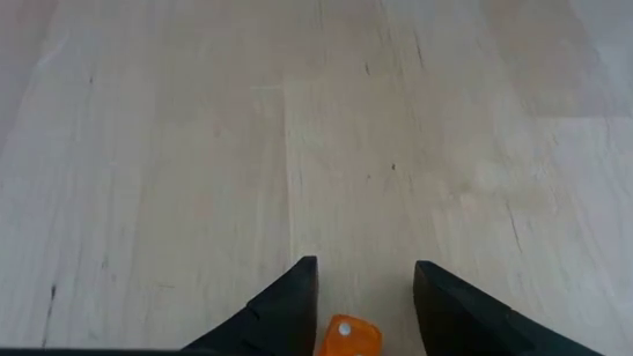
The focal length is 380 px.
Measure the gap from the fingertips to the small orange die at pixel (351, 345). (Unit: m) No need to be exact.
0.02 m.
